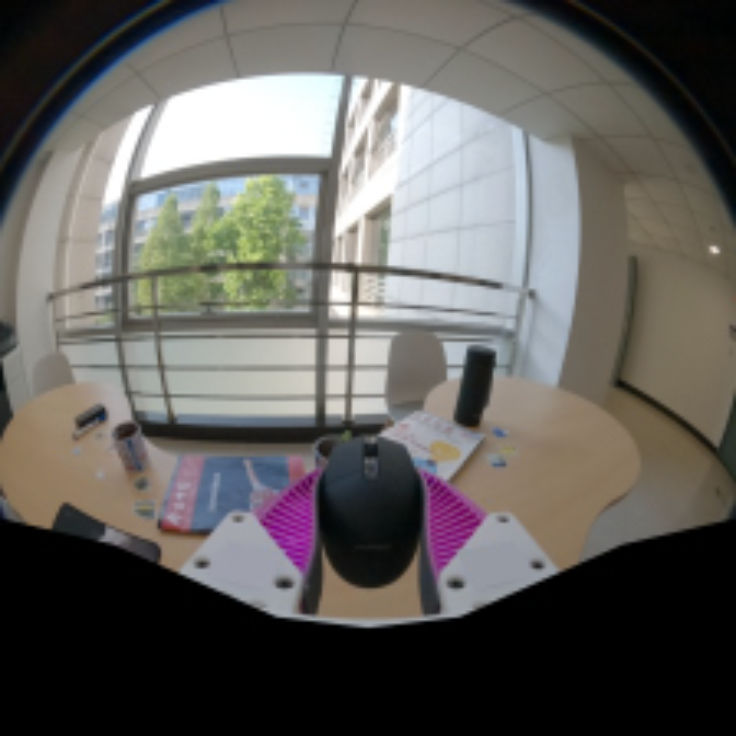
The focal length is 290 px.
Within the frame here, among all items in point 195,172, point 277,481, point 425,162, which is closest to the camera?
point 277,481

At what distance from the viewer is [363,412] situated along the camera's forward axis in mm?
1976

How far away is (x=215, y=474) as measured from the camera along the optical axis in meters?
0.467

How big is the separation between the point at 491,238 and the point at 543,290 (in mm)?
775

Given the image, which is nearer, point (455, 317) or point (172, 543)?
point (172, 543)

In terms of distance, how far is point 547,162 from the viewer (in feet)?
4.762

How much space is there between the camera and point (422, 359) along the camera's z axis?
1.504 m

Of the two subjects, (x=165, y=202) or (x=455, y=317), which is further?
(x=455, y=317)

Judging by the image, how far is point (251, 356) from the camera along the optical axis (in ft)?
5.647

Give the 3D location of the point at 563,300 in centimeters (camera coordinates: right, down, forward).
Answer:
(135.4, -46.0, 161.9)

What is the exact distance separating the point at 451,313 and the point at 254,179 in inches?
65.15

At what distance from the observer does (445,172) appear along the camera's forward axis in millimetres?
2679

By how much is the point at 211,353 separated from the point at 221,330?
16.4 cm

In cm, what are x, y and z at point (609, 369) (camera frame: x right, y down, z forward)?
(200.3, 2.3, 174.1)

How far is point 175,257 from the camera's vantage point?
1.430 meters

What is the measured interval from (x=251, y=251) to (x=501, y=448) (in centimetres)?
166.0

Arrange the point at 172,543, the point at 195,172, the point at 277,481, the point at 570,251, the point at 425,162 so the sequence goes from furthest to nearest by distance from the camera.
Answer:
the point at 425,162 > the point at 570,251 > the point at 195,172 > the point at 277,481 > the point at 172,543

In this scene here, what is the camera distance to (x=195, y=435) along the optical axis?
176.5 centimetres

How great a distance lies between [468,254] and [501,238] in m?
0.451

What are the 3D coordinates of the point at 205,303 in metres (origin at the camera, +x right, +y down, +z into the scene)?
(-1.015, -0.392, 1.554)

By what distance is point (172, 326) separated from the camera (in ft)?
5.061

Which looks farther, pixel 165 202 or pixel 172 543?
pixel 165 202

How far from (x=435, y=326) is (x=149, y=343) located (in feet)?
6.648
